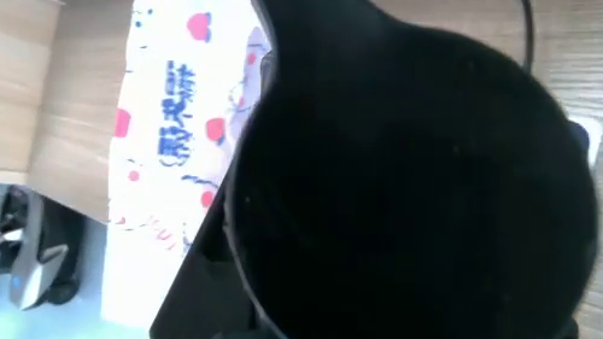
Find the distance between the surface at x=119, y=273 and the camera.
A. 8.3 inches
B. 12.7 inches
-> B
The surface at x=44, y=161 is how far from the camera?
A. 40.8 inches
B. 25.8 inches
-> B
So how far away from us is the surface at x=437, y=21 in this picture?
A. 5.8 inches
B. 12.3 inches
-> B
What's the depth to the surface at x=75, y=126?
A. 34.2 inches
B. 23.9 inches
-> B
